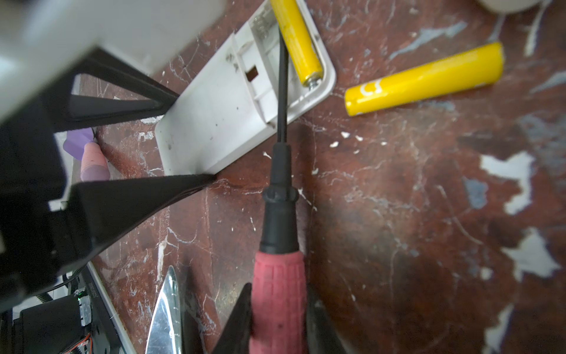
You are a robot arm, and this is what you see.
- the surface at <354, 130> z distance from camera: 8.6 centimetres
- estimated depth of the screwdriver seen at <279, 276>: 7.4 centimetres
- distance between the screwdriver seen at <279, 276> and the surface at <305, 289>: 1.4 centimetres
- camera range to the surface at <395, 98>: 7.2 centimetres
